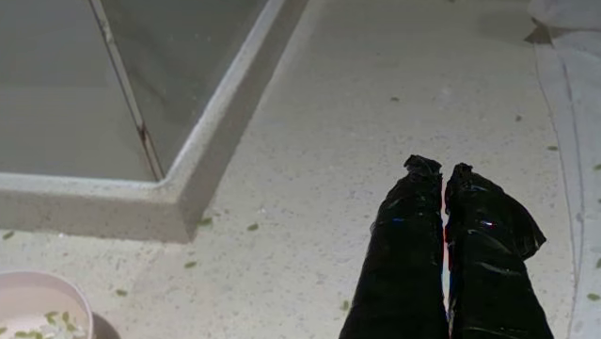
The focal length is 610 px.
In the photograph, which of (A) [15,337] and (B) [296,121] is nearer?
(A) [15,337]

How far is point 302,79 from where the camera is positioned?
606mm

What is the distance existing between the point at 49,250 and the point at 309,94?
259 mm

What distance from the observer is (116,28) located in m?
0.38

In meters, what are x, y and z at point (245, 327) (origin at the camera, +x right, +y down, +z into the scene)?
(-0.033, 0.099, 0.385)

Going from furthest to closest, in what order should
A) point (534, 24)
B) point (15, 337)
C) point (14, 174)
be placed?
point (534, 24) → point (14, 174) → point (15, 337)

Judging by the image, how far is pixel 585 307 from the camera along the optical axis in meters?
0.36

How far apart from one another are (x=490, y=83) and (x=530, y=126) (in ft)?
0.24

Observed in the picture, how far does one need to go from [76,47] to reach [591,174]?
0.37 meters

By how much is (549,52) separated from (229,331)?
420mm

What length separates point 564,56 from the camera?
583 mm

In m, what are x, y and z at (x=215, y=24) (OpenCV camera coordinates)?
(-0.065, -0.115, 0.526)

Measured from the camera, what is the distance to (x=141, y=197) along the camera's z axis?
1.429 ft

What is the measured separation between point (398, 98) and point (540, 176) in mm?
159

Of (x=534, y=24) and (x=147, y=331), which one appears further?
(x=534, y=24)

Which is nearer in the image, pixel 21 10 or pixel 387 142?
pixel 21 10

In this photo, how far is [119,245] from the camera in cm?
45.6

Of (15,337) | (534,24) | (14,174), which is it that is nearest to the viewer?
(15,337)

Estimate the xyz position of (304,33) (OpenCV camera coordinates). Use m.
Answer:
(0.008, -0.142, 0.677)

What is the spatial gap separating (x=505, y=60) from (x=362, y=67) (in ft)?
0.46

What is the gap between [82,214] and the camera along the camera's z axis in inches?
17.90

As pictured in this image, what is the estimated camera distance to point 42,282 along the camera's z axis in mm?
380

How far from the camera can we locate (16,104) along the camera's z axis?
0.42 m
